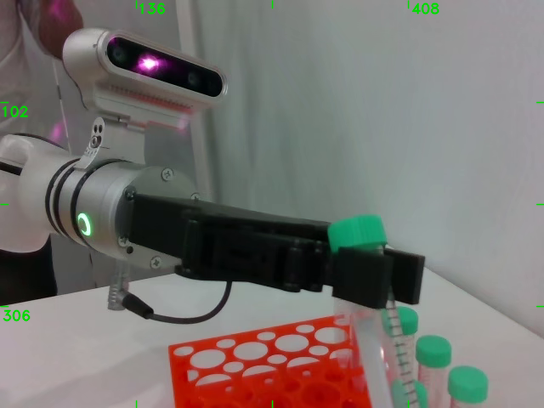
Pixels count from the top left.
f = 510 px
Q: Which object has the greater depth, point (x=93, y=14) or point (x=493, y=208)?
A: point (x=93, y=14)
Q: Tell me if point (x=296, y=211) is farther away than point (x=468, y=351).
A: yes
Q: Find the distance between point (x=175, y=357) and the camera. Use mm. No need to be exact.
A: 445
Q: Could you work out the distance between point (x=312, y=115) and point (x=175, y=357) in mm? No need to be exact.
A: 550
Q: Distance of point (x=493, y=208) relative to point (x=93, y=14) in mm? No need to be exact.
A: 1273
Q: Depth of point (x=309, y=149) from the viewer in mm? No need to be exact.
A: 922
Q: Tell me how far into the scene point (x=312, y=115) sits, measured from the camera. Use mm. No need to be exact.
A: 891
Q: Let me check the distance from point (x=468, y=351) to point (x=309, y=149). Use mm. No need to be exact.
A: 497
